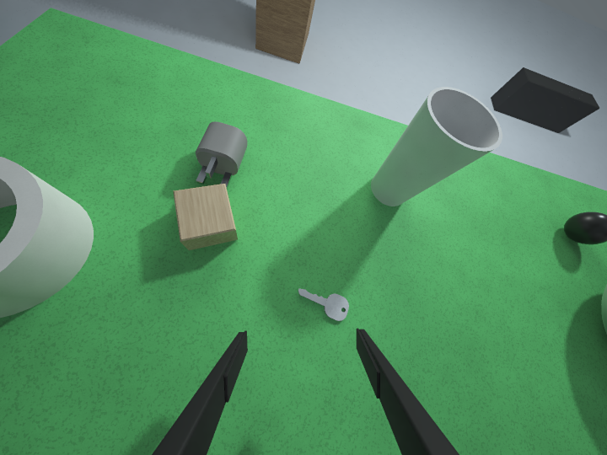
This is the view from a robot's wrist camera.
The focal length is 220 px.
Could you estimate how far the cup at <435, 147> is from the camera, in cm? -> 16.8
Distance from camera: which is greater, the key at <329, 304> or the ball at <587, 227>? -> ball
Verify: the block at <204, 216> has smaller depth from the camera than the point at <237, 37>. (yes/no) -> Yes
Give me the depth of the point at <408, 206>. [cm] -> 26.2
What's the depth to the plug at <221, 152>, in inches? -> 7.7
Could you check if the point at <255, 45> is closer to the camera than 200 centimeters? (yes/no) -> Yes
